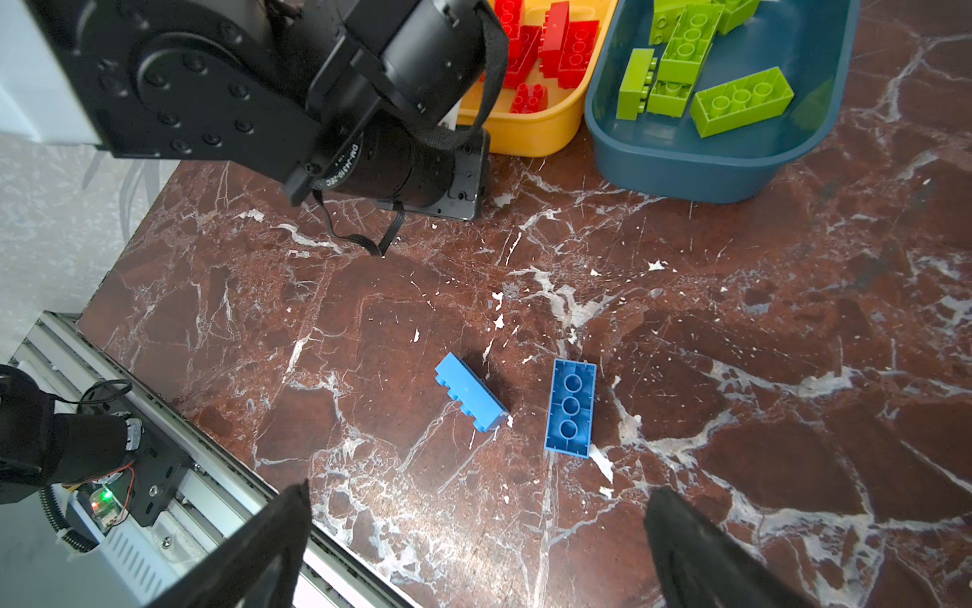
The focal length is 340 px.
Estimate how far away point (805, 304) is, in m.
0.255
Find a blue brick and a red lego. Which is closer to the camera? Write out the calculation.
Blue brick: pixel (481, 406), depth ≈ 26.7 cm
Red lego: pixel (582, 30), depth ≈ 36.0 cm
Compare the depths: 26.7 < 36.0
Closer to the camera: blue brick
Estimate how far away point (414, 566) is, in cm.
27.5
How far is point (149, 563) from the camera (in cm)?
33.9
